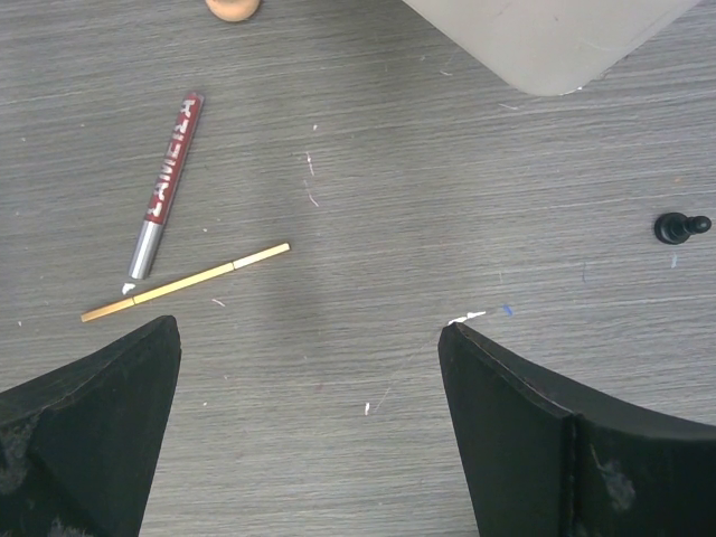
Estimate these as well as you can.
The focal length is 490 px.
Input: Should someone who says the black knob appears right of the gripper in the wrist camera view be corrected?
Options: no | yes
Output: no
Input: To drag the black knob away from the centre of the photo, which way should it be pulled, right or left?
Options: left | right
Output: right
